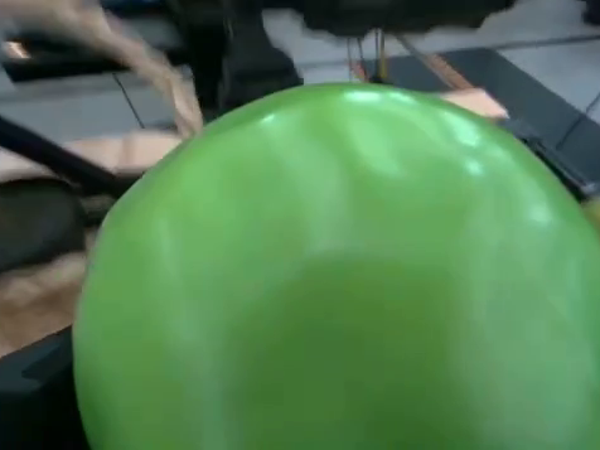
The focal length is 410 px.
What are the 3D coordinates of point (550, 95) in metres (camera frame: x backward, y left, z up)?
(-2.457, -1.475, 0.767)

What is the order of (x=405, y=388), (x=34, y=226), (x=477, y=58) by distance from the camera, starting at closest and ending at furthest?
(x=405, y=388) → (x=34, y=226) → (x=477, y=58)

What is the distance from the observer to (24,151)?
1.199 feet

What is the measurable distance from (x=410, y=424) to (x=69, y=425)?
0.168 ft

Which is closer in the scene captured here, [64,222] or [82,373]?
[82,373]

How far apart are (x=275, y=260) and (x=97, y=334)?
0.031m

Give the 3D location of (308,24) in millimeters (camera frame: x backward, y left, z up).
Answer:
(-188, -4, 93)

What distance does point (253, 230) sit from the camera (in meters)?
0.057

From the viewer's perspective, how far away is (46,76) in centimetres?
65.0

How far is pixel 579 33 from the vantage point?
10.160 ft

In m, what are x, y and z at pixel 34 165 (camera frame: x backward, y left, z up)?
(-0.385, 0.260, 0.058)

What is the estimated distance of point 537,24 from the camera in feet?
10.472

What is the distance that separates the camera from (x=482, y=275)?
0.177ft

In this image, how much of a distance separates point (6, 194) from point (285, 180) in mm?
407

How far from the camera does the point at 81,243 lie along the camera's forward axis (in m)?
0.346

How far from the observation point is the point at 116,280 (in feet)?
0.203

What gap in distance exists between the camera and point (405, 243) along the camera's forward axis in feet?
0.179

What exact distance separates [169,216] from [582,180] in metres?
0.581

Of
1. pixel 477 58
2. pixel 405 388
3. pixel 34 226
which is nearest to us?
pixel 405 388

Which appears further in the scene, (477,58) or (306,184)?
(477,58)
